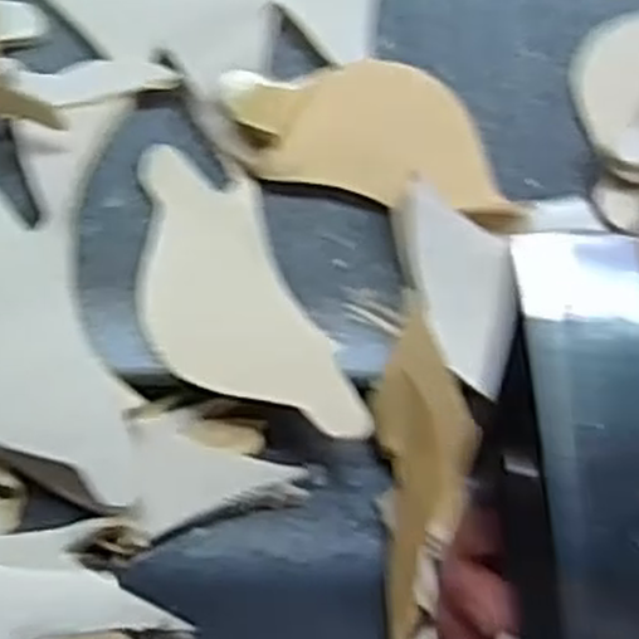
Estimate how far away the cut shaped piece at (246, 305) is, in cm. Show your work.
Endpoints: (177, 151), (321, 432)
True size ≈ 15.3 cm
Apparent size = √((321 - 177)² + (432 - 151)²) = 316 px
Focal length ≈ 1010 px
Depth = focal length × true size / apparent size = 1010 × 15.3 / 316 = 48.9 cm
